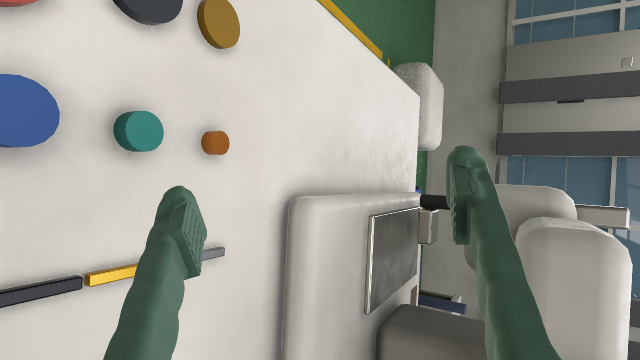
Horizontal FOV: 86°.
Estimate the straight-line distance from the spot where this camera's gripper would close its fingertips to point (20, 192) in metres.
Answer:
0.253

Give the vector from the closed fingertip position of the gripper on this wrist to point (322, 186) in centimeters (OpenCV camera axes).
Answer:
(0.5, 0.6, 50.8)

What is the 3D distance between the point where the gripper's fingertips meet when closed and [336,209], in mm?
439

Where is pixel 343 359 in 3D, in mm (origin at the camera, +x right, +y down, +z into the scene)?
(46, 350, 667)

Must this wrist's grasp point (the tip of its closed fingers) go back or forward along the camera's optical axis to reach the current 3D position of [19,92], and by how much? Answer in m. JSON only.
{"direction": "forward", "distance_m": 0.070}

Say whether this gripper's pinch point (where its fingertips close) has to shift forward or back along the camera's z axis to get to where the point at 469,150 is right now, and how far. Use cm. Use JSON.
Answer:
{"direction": "back", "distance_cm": 2.3}

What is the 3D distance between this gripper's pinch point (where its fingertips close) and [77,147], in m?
0.251

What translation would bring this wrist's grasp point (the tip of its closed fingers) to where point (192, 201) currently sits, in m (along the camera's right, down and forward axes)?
(-0.063, 0.004, -0.008)

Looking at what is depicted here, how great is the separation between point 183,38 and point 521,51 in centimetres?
474.7

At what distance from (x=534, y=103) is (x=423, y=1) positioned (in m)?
1.809

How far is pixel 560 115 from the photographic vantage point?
391.6 centimetres

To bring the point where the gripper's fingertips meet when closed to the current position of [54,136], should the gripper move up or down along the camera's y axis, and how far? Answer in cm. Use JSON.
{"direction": "up", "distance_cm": 4.3}

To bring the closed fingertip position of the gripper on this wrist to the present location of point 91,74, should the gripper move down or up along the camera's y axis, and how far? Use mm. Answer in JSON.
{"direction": "up", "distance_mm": 102}

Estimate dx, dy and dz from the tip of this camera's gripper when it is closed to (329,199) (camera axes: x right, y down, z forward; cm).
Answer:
(1.7, 2.8, 43.3)

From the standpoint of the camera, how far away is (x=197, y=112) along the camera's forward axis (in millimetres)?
412

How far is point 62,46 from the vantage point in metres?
0.288

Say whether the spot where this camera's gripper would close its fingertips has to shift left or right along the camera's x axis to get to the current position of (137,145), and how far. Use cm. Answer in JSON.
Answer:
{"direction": "left", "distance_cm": 17.5}

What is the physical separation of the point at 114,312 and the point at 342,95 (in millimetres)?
571

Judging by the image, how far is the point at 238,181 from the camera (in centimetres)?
47.8

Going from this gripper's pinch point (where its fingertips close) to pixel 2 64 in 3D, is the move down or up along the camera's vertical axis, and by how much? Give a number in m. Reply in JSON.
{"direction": "up", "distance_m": 0.093}
